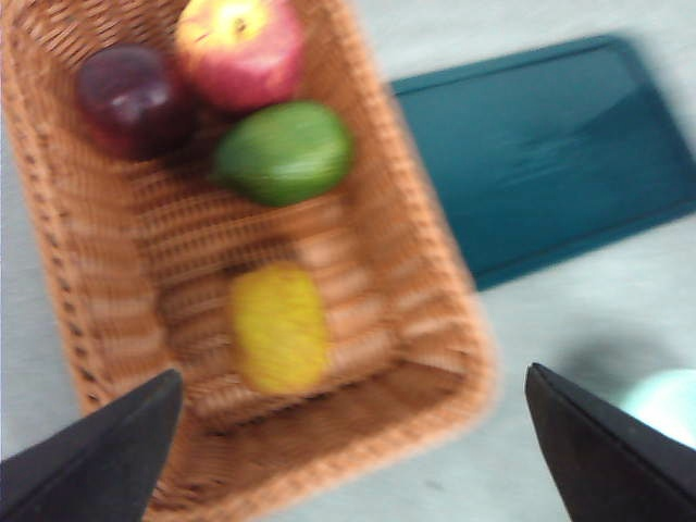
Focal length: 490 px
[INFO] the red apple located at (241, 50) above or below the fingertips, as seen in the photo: Above
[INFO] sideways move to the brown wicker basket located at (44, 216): Left 6.0 inches
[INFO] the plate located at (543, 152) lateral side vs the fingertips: Right
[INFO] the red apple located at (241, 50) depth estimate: 10.4 inches
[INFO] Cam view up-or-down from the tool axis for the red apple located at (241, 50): Up
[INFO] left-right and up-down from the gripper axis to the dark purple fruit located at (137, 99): Left 4.5 inches; up 2.3 inches
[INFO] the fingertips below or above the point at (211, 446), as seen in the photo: Above
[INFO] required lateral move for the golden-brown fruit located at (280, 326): Left
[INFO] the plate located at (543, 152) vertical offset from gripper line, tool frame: Up 0.7 inches
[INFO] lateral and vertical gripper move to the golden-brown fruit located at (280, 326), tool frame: Left 1.5 inches; down 1.8 inches
